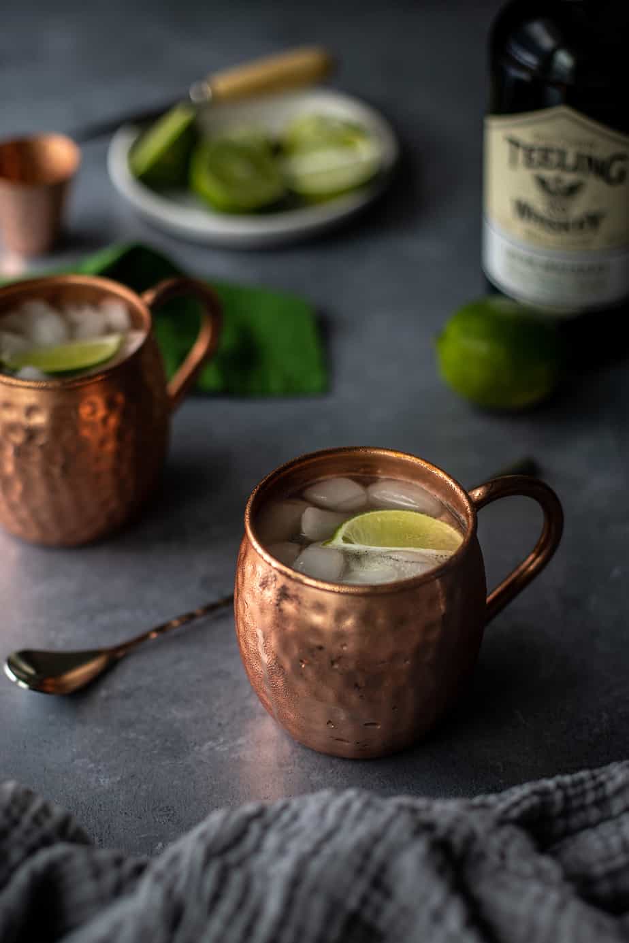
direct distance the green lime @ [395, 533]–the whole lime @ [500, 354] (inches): 7.5
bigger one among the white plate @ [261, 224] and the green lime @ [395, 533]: white plate
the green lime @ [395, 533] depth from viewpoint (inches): 25.6
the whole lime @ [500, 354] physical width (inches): 2.4
